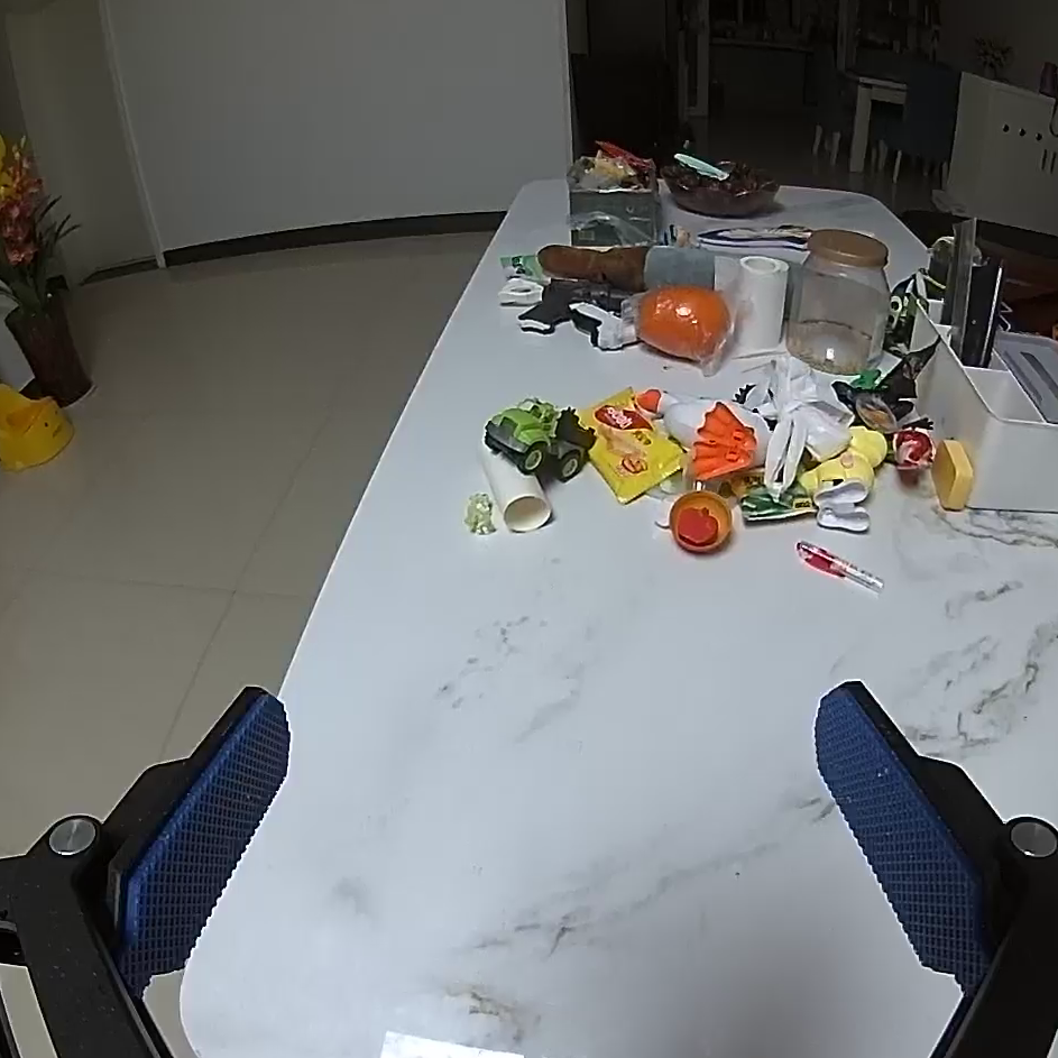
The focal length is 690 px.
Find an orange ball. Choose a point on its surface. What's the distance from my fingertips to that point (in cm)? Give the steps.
Where the fingertips would meet: pixel (556, 691), depth ≈ 13.1 cm
Orange ball: pixel (683, 321), depth ≈ 72.8 cm
Ahead = object depth − fingertip depth = 72.8 − 13.1 = 59.7 cm
Right of the fingertips ≈ 13.8 cm
Down from the fingertips ≈ -24.2 cm
Total distance = √(ahead² + right² + down²) = √(59.7² + 13.8² + (-24.2)²) = 65.9 cm
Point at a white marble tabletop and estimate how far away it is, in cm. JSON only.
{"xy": [664, 792], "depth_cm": 39.3}
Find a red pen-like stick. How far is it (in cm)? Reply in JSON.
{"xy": [838, 564], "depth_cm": 52.3}
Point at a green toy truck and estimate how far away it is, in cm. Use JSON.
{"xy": [537, 441], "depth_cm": 56.2}
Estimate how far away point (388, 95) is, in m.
2.81
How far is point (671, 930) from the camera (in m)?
0.33
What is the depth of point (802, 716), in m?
0.42
